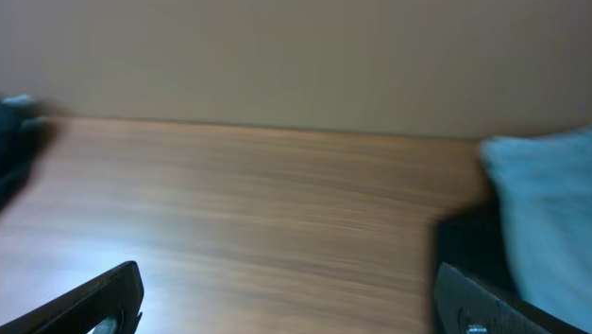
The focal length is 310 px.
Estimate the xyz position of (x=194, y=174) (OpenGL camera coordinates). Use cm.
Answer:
(-15.7, -1.2, -47.5)

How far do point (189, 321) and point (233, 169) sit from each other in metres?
0.215

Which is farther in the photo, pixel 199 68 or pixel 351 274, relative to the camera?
pixel 199 68

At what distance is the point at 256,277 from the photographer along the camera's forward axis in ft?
1.229

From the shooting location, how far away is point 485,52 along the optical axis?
35.7 cm

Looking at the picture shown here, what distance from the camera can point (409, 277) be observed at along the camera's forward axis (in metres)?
0.362

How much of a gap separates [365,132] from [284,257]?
0.242m

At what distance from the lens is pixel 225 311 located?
1.161 ft

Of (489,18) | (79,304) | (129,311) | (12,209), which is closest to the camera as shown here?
(79,304)

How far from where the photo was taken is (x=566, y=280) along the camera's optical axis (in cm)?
31.1

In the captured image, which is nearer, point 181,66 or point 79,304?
point 79,304

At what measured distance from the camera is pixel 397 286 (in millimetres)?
357

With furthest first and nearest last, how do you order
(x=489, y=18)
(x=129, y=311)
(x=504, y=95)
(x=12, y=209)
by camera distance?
(x=12, y=209) → (x=504, y=95) → (x=489, y=18) → (x=129, y=311)

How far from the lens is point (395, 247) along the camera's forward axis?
38.5 cm

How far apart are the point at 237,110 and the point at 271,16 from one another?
180 millimetres

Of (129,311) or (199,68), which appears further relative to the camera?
(199,68)

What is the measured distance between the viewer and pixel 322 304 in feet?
1.154

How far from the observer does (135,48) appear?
42.7 centimetres

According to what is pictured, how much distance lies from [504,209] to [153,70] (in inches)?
20.43

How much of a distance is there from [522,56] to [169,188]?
497 millimetres

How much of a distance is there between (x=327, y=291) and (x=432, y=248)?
142 mm

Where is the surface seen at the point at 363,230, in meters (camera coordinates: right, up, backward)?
(0.088, -0.083, -0.402)

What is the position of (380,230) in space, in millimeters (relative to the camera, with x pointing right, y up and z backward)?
(110, -83, -400)
